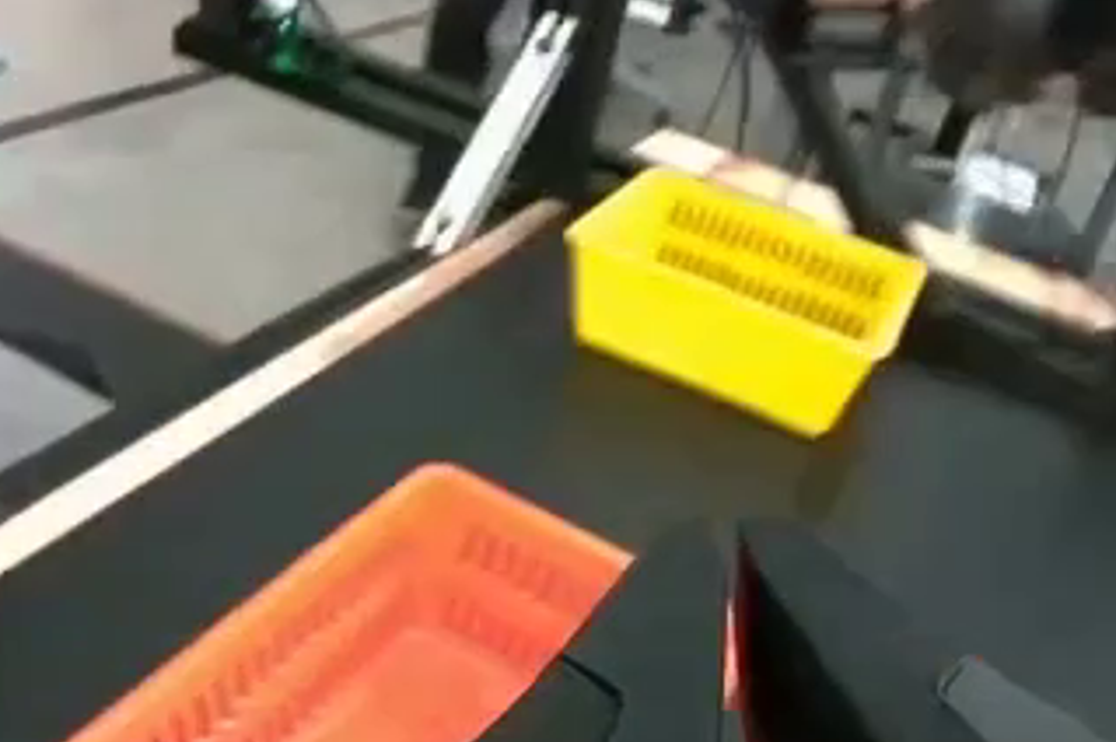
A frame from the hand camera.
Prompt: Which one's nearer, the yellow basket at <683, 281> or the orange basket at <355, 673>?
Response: the orange basket

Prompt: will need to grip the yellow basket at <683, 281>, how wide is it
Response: around 0.152 m

